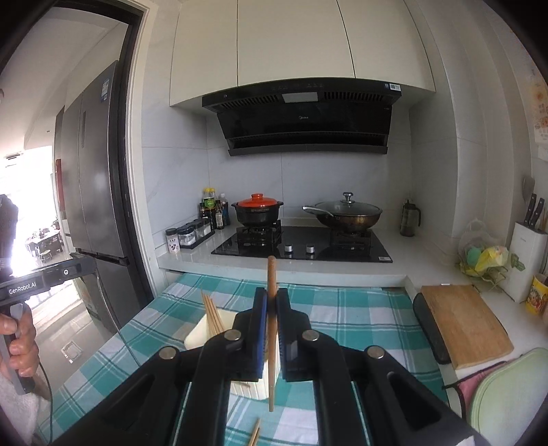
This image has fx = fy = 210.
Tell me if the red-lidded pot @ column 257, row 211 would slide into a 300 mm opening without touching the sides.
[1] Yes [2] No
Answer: 1
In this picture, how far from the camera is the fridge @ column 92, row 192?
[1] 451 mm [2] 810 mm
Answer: 2
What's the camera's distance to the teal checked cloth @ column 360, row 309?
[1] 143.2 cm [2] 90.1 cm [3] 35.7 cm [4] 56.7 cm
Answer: 4
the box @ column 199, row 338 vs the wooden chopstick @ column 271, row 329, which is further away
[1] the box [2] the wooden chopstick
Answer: 1
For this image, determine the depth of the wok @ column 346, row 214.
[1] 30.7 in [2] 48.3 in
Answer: 1
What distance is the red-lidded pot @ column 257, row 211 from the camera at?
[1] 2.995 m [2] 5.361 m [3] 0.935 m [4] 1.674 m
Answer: 3
